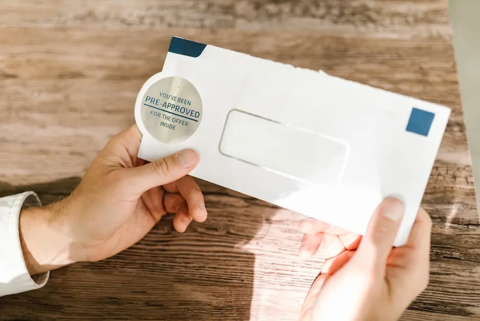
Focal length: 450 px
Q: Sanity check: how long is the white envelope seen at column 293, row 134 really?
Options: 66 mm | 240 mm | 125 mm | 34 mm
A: 240 mm
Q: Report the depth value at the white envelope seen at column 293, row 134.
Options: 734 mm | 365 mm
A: 365 mm
